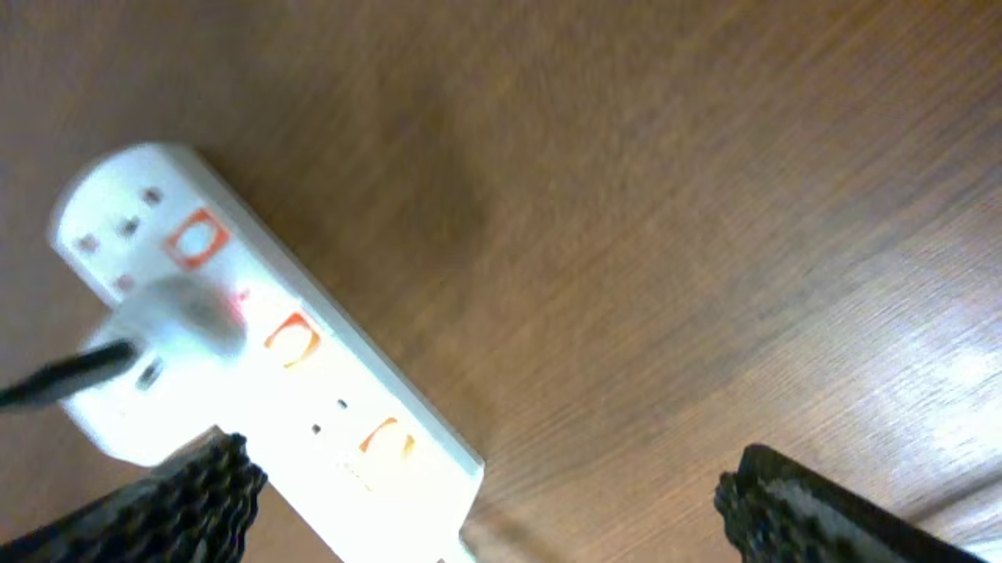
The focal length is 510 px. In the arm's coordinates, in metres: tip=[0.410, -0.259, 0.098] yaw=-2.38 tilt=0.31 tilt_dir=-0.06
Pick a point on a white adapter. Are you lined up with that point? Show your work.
White adapter: pixel (262, 366)
Where the gripper would land: (557, 317)
Error right in the image ≈ -0.113 m
Error up in the image ≈ -0.021 m
Image right, in the arm's axes = (cos(yaw), sin(yaw)) = (cos(-2.38), sin(-2.38)) = (-0.724, -0.690)
Image up, in the arm's axes = (-sin(yaw), cos(yaw)) = (0.690, -0.724)
Move = error right × image right + error up × image up = -0.113 × (-0.724, -0.690) + (-0.021) × (0.690, -0.724) = (0.067, 0.093) m
New position = tip + move = (0.410, -0.259) + (0.067, 0.093) = (0.477, -0.166) m
Length of the move = √(0.067² + 0.093²) = 0.115 m
Lined up (within 0.02 m)? 0.115 ≥ 0.02, so no
